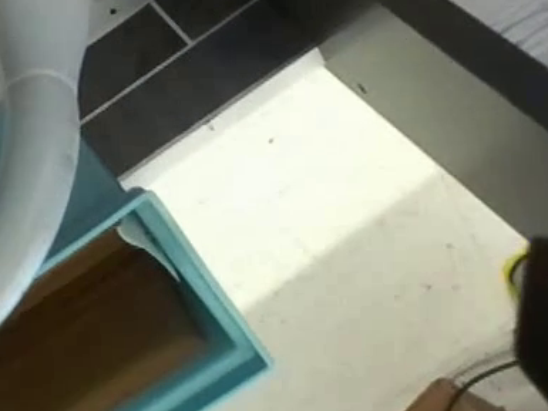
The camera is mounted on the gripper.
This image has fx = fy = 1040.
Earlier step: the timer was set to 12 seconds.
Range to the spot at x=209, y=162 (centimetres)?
The depth of the spot at x=209, y=162 is 41.0 cm.
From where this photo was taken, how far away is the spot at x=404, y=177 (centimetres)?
The camera's distance to the spot at x=404, y=177 comes out to 46.4 cm.
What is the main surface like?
Flat, white and partly sunlit
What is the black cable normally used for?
A cable is normally used to carry power or signals.
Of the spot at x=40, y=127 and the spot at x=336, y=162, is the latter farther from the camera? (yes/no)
Yes.
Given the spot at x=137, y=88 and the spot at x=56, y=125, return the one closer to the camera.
In the comparison between the spot at x=137, y=88 and the spot at x=56, y=125, the closer to the camera is the spot at x=56, y=125.
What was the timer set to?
12 seconds
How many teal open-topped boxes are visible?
There is one teal open-topped box visible.
